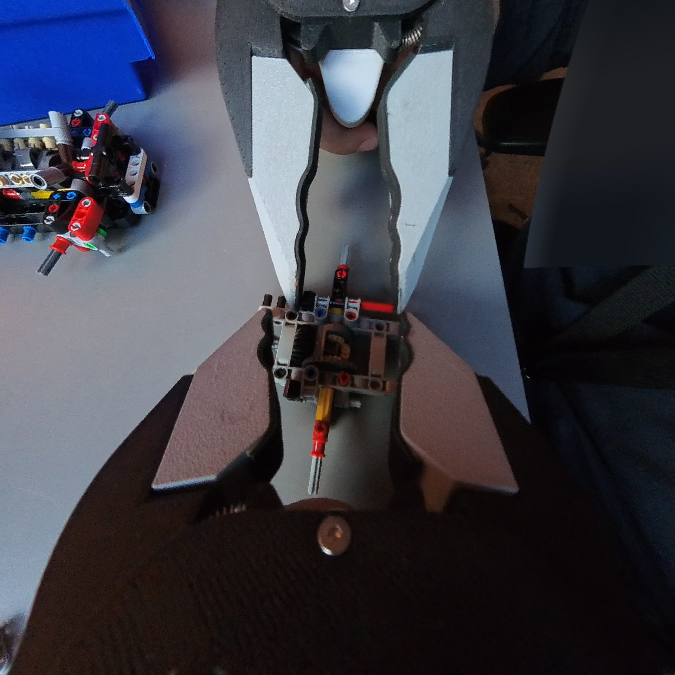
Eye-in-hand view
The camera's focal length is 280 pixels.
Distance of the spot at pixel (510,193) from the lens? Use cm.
111.4 cm.
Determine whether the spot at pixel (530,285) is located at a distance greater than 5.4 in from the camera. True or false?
True.
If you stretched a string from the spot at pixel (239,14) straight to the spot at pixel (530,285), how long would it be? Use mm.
199 mm.
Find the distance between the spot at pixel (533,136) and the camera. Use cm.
26.6 cm.
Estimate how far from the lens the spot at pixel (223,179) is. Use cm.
19.9 cm.
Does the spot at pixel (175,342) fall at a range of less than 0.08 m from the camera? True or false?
False.
